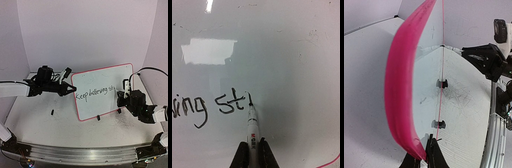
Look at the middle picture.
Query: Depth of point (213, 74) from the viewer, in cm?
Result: approx. 13.4 centimeters
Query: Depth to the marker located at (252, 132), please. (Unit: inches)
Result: approx. 4.0 inches
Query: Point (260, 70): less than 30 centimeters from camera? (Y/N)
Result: Y
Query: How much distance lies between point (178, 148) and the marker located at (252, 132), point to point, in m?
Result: approx. 0.143 meters
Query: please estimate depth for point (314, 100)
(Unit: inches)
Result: approx. 6.1 inches
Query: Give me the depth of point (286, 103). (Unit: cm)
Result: approx. 15.2 centimeters
